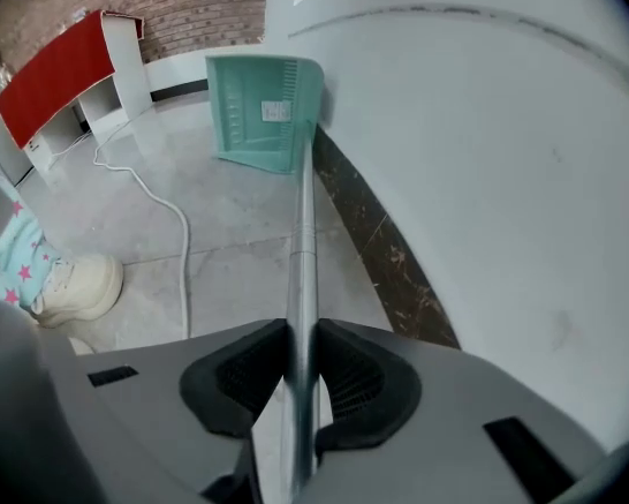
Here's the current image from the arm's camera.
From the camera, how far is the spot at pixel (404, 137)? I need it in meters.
0.129 m.

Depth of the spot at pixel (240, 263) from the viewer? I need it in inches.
8.5 in.

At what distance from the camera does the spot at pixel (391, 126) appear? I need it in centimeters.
13.8 cm.

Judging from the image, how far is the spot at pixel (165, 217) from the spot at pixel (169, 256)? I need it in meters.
0.085 m.

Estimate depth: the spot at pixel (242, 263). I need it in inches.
8.5 in.

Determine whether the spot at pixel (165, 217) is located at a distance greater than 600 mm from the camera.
No.

